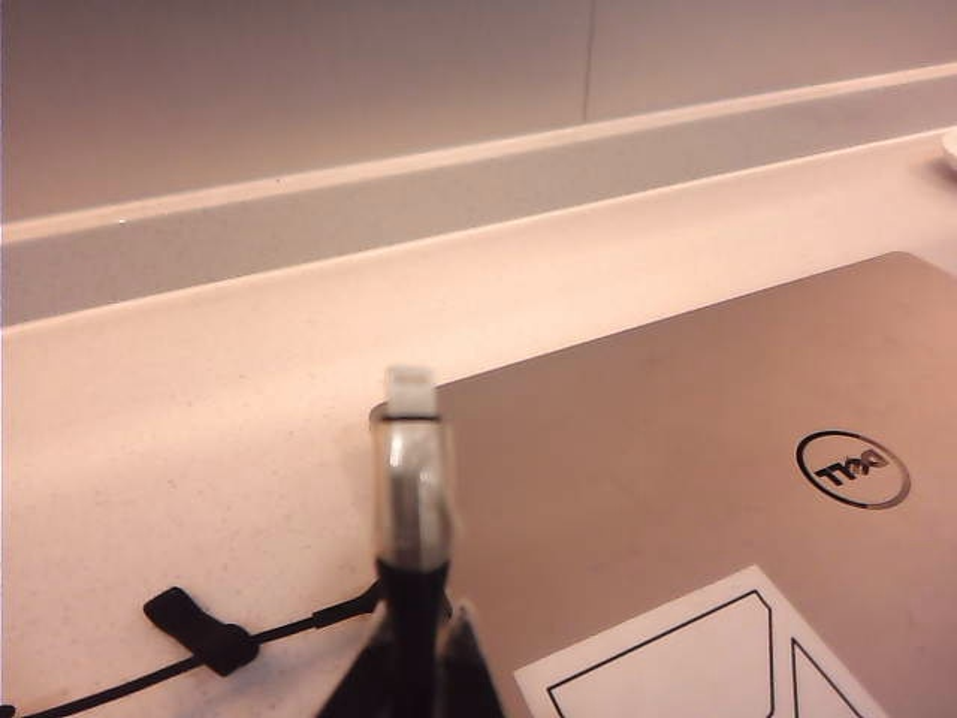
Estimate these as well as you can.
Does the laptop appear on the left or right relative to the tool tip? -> Right
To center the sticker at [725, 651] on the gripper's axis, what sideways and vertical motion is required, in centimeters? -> Right by 7.9 cm, down by 9.7 cm
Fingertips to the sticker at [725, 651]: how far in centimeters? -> Approx. 14.5 cm
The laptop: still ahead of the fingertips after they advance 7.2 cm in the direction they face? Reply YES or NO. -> YES
